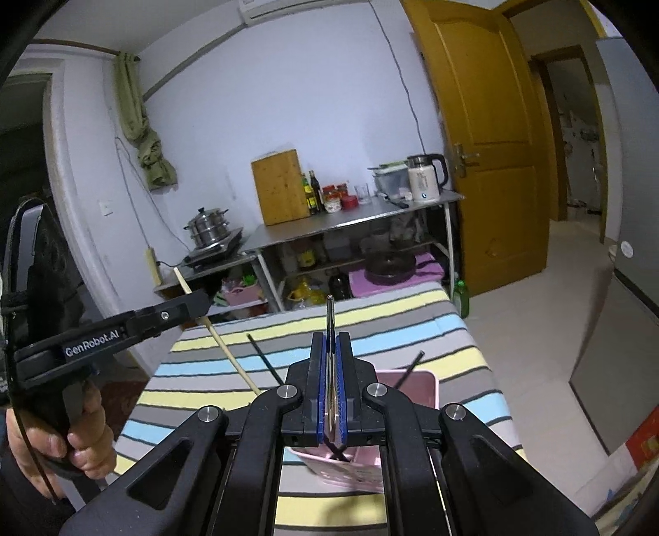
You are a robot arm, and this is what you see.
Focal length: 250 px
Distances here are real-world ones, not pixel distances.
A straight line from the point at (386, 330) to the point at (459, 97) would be 130 centimeters long.
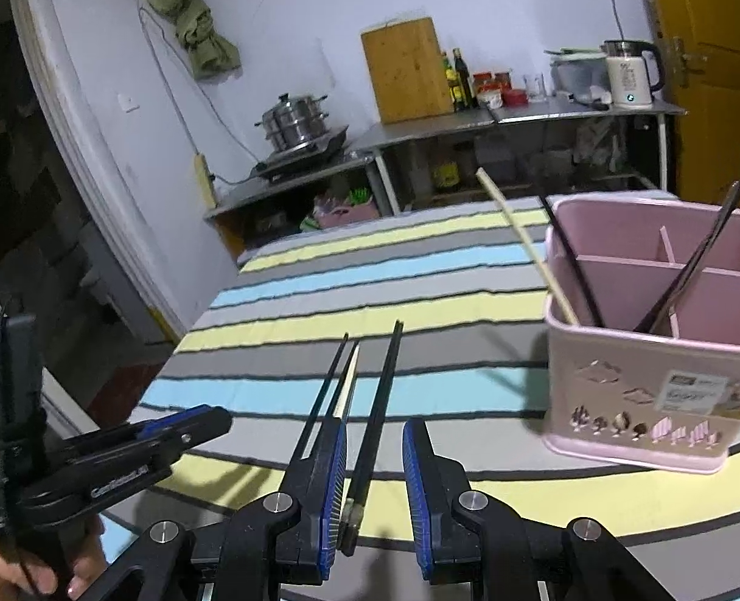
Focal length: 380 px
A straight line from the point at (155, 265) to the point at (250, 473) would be 121 centimeters long.
